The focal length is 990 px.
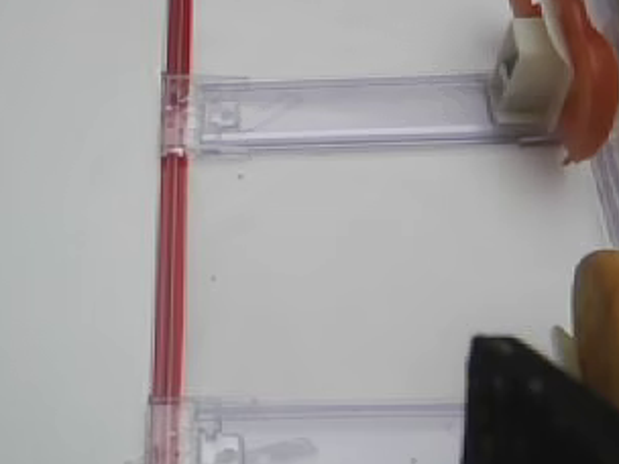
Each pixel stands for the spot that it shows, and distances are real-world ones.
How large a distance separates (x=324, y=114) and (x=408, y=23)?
0.200ft

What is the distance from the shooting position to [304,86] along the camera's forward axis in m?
0.404

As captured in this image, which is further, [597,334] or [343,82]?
[343,82]

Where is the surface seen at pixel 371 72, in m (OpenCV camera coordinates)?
(0.025, -0.066, 0.410)

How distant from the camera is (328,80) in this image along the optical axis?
407 mm

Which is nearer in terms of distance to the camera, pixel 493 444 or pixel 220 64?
pixel 493 444

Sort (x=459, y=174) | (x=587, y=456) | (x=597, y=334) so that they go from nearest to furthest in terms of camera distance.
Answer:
(x=587, y=456)
(x=597, y=334)
(x=459, y=174)

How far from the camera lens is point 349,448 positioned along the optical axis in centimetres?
33.1

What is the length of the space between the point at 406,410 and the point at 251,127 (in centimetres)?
12.6

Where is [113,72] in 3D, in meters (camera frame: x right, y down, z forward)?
(-0.081, -0.066, 0.404)

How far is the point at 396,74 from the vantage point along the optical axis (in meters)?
0.410

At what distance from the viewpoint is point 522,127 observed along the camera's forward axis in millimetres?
392

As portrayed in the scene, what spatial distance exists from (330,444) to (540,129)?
148mm

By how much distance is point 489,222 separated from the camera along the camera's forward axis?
37.6 cm

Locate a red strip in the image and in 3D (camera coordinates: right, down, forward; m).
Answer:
(176,147), at (-0.052, -0.033, 0.384)

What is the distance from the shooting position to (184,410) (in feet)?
1.089

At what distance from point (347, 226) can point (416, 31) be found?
10.1 centimetres

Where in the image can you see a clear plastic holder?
(318,454)

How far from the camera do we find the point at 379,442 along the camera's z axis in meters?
0.333
